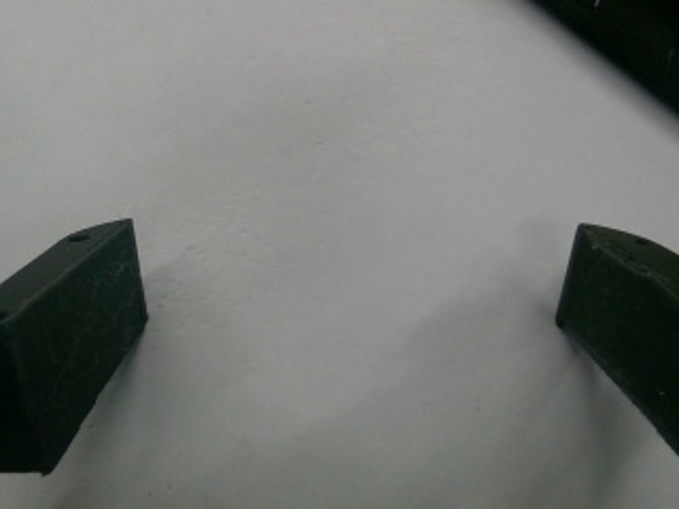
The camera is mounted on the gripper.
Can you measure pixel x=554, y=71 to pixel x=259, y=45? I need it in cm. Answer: Roughly 8.5 cm.
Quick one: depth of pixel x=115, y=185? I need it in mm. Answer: Roughly 110 mm.
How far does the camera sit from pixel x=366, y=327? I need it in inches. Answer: Roughly 3.9 in.
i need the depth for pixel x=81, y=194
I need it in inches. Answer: Roughly 4.3 in.
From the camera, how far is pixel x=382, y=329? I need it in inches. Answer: Roughly 3.9 in.
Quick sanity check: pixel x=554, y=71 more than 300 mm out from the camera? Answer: Nope.
